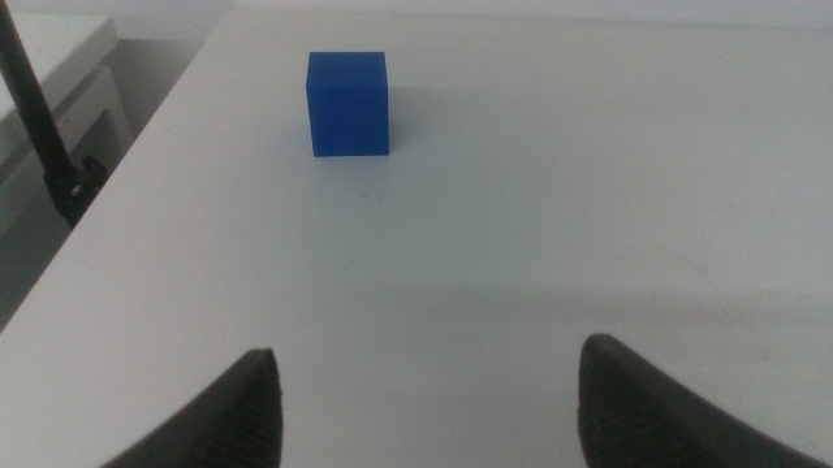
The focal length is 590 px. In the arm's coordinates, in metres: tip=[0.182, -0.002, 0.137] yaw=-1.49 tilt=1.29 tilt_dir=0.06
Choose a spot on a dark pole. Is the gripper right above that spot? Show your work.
Dark pole: pixel (73, 186)
Going straight down, the gripper lands: below the picture
Offset right in the picture ≈ -0.259 m
Offset up in the picture ≈ 0.315 m
Picture right, in the arm's axes = (cos(yaw), sin(yaw)) = (cos(-1.49), sin(-1.49)) = (0.081, -0.997)
Picture up, in the arm's axes = (-sin(yaw), cos(yaw)) = (0.997, 0.081)
Move = offset right · picture right + offset up · picture up = -0.259 · (0.081, -0.997) + 0.315 · (0.997, 0.081) = (0.293, 0.284) m
New position = tip + move = (0.182, -0.002) + (0.293, 0.284) = (0.475, 0.282) m
Distance to move = √(0.293² + 0.284²) = 0.408 m
Lined up (within 0.02 m)? 0.408 ≥ 0.02, so no
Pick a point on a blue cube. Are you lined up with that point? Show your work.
Blue cube: pixel (345, 73)
Going straight down, the gripper lands: below the picture
Offset right in the picture ≈ -0.043 m
Offset up in the picture ≈ 0.284 m
Picture right, in the arm's axes = (cos(yaw), sin(yaw)) = (cos(-1.49), sin(-1.49)) = (0.081, -0.997)
Picture up, in the arm's axes = (-sin(yaw), cos(yaw)) = (0.997, 0.081)
Move = offset right · picture right + offset up · picture up = -0.043 · (0.081, -0.997) + 0.284 · (0.997, 0.081) = (0.280, 0.066) m
New position = tip + move = (0.182, -0.002) + (0.280, 0.066) = (0.462, 0.064) m
Distance to move = √(0.280² + 0.066²) = 0.288 m
Lined up (within 0.02 m)? 0.288 ≥ 0.02, so no
